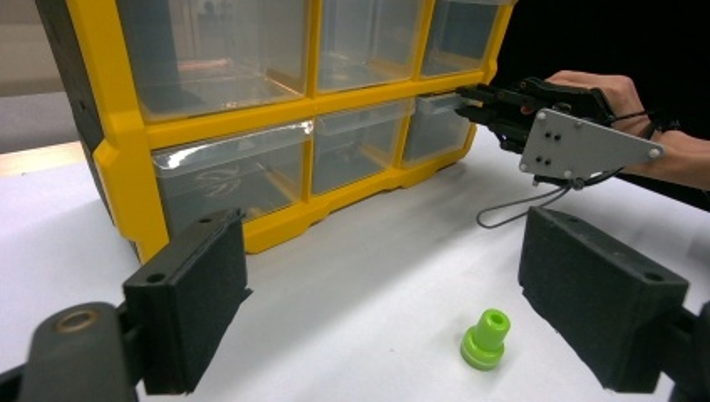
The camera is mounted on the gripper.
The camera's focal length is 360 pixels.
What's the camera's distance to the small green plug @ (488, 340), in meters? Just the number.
0.227

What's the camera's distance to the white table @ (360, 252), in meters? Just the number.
0.317

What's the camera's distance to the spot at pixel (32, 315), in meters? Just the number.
0.225

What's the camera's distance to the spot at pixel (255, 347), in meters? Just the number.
0.229

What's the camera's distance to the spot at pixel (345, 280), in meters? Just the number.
0.287

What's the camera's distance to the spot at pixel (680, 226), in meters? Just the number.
0.426

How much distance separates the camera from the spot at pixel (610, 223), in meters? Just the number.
0.414

